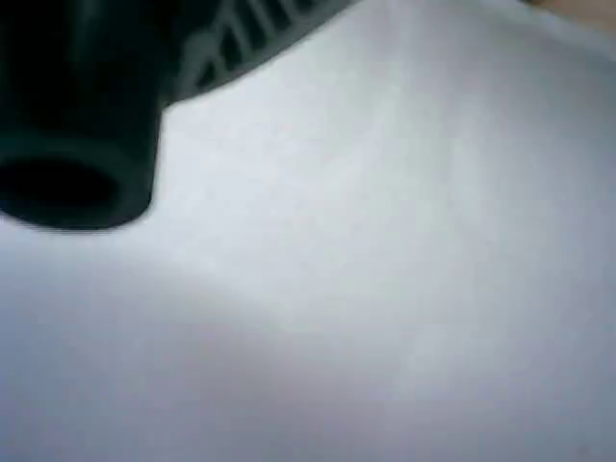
Operator: What's the camera depth reading for the surface at x=549, y=44? Tell me briefly.
Robot: About 0.142 m from the camera.
Operator: How far is the surface at x=536, y=124 from the surface at x=510, y=57? Answer in a sentence.
Robot: My estimate is 0.026 m.
Operator: Give me the range from the camera to the surface at x=571, y=38. Answer in a sentence.
Robot: It's roughly 0.141 m from the lens.
Operator: How far are the surface at x=390, y=57 and the surface at x=583, y=63 from each other? Answer in a sentence.
Robot: I'd say 0.064 m.
Operator: What's the camera depth reading for the surface at x=573, y=60? Tell me briefly.
Robot: Roughly 0.144 m.
Operator: Distance from the surface at x=573, y=60 to the surface at x=549, y=44? Tell me briefly.
Robot: Roughly 0.010 m.
